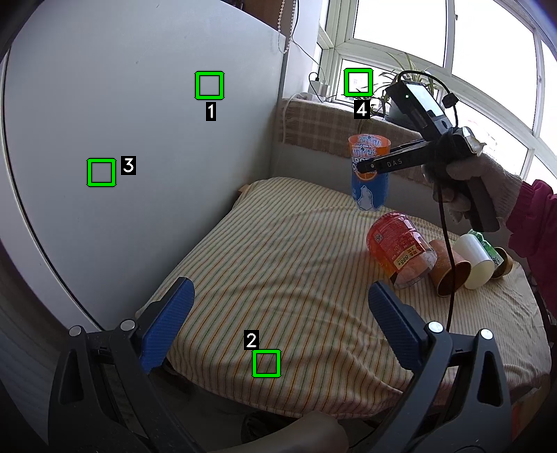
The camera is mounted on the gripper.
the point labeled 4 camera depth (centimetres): 101.9
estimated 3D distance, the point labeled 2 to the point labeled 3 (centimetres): 26.6
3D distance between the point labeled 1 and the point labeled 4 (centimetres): 111.4
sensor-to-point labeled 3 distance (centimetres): 17.4
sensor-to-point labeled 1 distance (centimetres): 28.5
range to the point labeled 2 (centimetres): 17.2
